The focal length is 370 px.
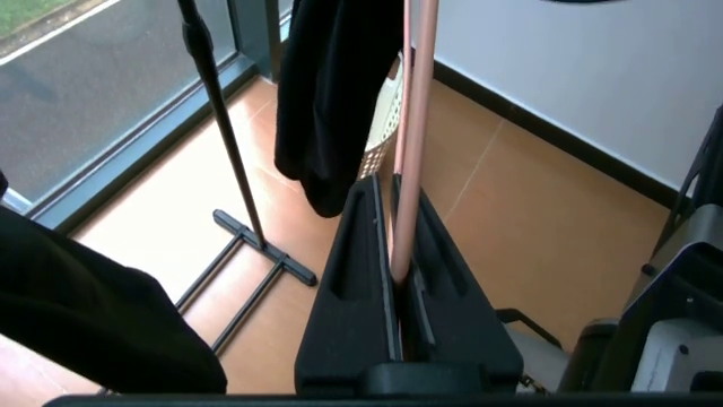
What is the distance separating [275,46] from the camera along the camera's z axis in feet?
4.497

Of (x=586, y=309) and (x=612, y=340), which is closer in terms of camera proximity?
(x=612, y=340)

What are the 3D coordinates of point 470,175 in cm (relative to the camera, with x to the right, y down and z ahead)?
(42.0, -10.7, 140.2)

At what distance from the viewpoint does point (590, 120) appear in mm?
1378

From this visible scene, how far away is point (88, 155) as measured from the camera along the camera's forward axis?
1.149 metres

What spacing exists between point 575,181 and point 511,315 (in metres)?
0.808

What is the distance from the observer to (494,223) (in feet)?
4.326

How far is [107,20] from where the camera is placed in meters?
0.969

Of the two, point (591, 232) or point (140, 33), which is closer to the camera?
point (140, 33)

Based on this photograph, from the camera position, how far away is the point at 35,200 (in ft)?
3.533

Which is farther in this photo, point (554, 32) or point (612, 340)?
point (554, 32)

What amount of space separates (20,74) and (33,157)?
9.70 inches

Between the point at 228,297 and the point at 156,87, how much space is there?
2.459ft

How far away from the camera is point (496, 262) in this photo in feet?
4.089

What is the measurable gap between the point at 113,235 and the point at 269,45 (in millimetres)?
836

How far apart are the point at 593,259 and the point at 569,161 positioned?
0.431 meters

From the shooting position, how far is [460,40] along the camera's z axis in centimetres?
145.1

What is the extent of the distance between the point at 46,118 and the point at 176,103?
41.9 cm

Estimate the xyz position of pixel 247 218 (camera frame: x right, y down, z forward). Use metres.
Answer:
(-0.371, 0.049, 1.218)

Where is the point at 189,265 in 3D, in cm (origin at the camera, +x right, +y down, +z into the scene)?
(-52.5, 18.8, 112.4)

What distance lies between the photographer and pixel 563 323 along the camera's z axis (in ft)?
3.866

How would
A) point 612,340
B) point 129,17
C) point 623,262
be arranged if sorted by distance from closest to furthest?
1. point 612,340
2. point 129,17
3. point 623,262

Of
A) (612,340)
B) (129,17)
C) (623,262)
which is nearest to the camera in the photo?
(612,340)
